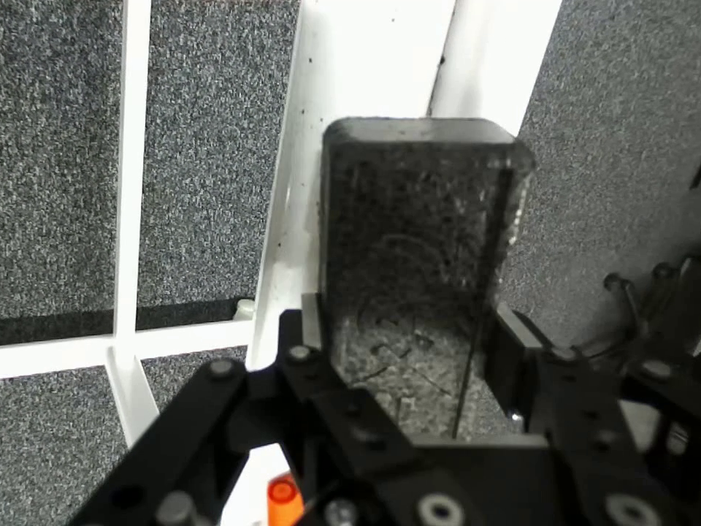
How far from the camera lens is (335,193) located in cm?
12.9

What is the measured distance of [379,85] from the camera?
0.585ft

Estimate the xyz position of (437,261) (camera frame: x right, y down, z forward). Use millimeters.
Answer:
(24, 0, 141)

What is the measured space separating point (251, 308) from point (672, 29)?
152.5cm

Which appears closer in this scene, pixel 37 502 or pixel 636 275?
pixel 37 502

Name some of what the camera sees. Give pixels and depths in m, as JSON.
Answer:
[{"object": "marker", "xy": [283, 504], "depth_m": 0.232}, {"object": "white pen tray", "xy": [361, 65], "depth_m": 0.171}, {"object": "whiteboard eraser", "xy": [418, 212], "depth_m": 0.134}]

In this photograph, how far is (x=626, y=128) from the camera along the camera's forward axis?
1706mm

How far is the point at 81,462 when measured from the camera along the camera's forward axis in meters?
1.074

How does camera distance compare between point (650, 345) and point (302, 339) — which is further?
point (650, 345)

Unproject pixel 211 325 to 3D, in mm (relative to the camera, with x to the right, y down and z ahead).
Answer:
(-289, 130, 1013)

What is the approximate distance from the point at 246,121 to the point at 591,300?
1.628 meters

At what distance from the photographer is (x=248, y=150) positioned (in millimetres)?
997

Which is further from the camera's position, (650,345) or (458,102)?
(650,345)

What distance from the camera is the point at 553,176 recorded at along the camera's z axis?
1.605m

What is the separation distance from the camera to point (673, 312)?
7.761 feet

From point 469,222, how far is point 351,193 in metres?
0.033

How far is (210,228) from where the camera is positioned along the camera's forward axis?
1.020 metres

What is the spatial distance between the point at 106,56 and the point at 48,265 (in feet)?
1.265
